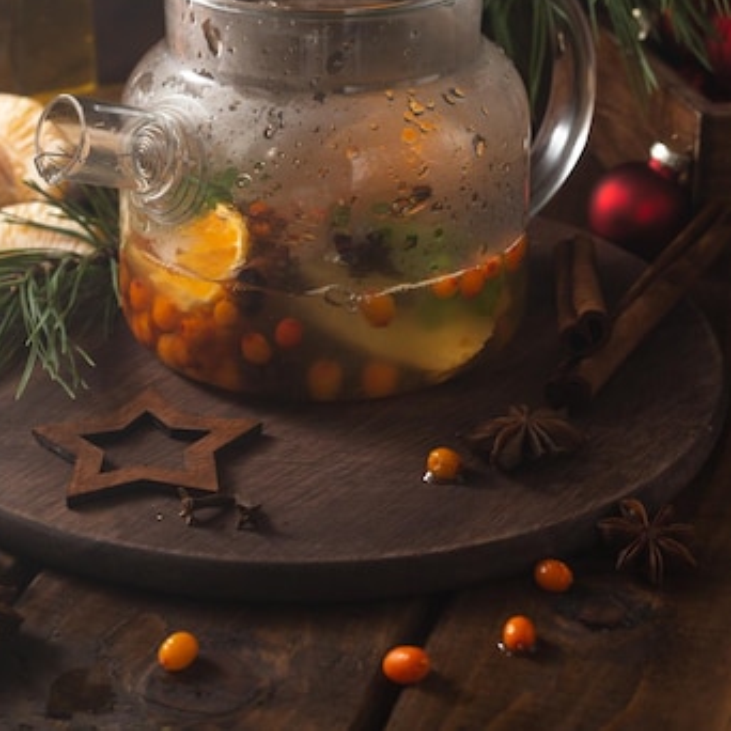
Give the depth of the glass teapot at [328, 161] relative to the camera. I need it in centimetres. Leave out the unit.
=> 85.6
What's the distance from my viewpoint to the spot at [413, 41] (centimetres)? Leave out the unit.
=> 86.6
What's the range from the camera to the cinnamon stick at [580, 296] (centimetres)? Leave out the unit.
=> 91.2
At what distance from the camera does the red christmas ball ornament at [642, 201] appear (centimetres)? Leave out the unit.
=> 99.2
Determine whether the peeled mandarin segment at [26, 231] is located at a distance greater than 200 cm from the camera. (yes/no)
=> no
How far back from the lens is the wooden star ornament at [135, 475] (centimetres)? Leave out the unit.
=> 83.0
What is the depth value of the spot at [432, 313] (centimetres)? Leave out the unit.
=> 86.5
